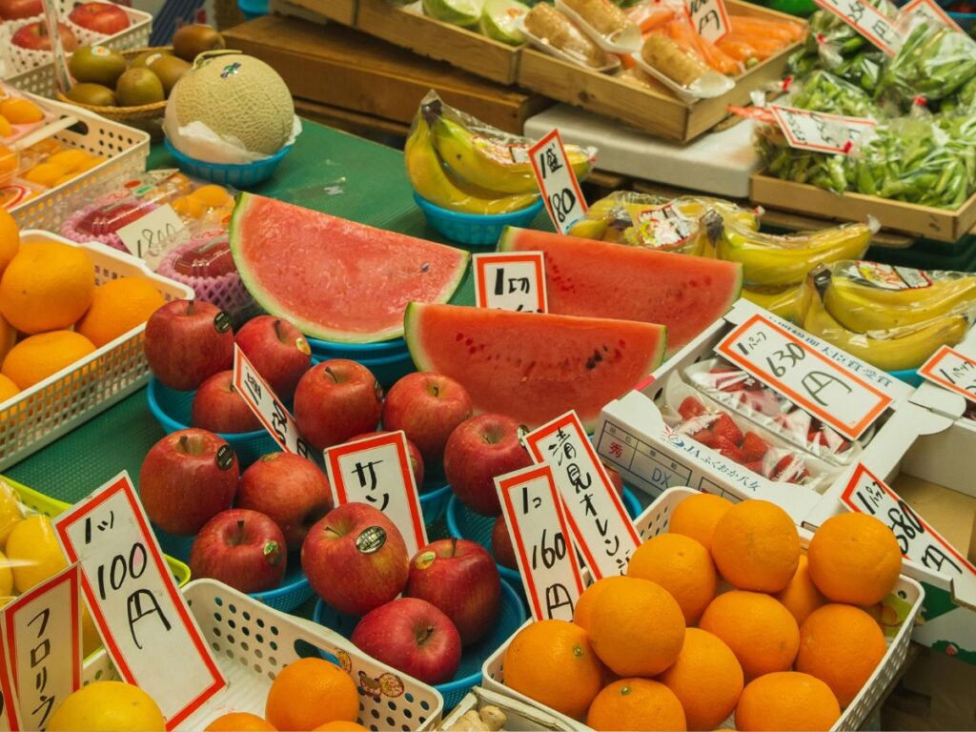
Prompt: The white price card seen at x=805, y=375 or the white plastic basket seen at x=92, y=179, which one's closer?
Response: The white price card.

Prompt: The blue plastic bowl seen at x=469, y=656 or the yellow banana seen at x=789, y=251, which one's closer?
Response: The blue plastic bowl.

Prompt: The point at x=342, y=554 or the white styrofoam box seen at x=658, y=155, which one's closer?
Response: The point at x=342, y=554.

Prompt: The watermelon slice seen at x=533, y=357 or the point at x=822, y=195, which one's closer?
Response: The watermelon slice seen at x=533, y=357.

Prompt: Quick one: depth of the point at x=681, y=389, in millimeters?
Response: Roughly 1425 millimeters.

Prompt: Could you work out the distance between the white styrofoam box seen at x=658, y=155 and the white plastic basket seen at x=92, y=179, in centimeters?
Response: Roughly 64.8 centimeters.

